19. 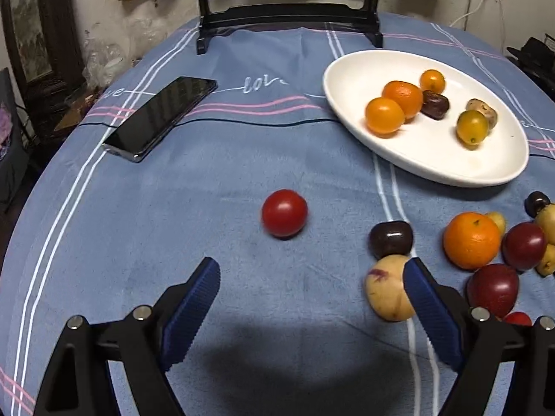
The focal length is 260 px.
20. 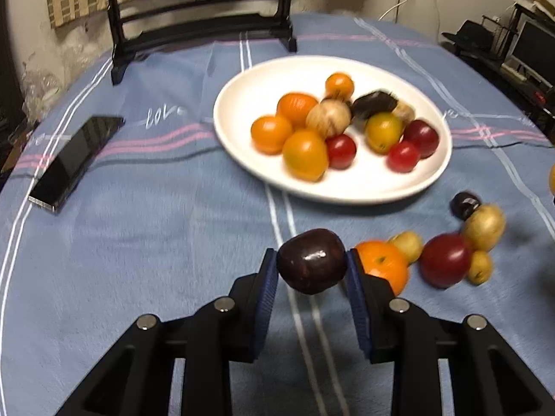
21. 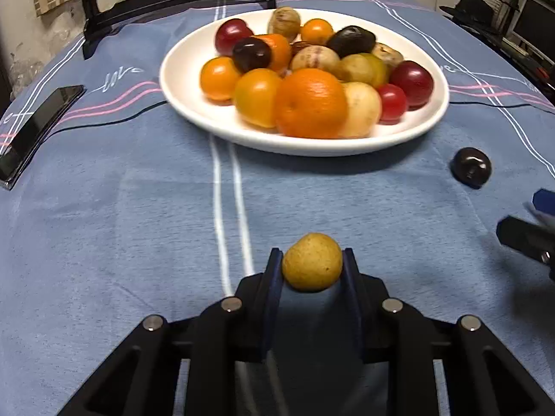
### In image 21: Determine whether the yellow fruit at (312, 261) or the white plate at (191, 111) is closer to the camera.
the yellow fruit

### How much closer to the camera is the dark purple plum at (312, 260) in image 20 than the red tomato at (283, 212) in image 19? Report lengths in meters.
0.064 metres

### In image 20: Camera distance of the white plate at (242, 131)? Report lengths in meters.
0.258 metres

